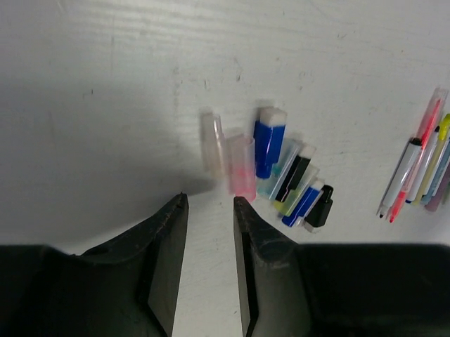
The depth of the pink pen seen at 433,112 is 24 centimetres.
Of the yellow pen seen at 444,126 and the blue pen seen at 271,126, the more distant from the viewpoint is the yellow pen.
End to end, the blue pen seen at 271,126 spans about 4 centimetres.
As the crow flies, the yellow pen seen at 444,126 to the blue pen seen at 271,126 is 22 centimetres.
